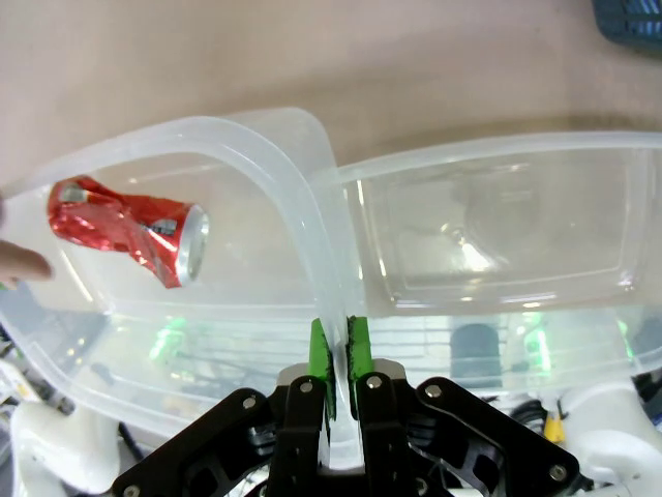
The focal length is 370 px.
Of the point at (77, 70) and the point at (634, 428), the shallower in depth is the point at (634, 428).
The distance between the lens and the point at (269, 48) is 28.6 cm.
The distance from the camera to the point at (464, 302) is 37.1 cm.
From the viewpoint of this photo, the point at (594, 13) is 20.1 cm away.
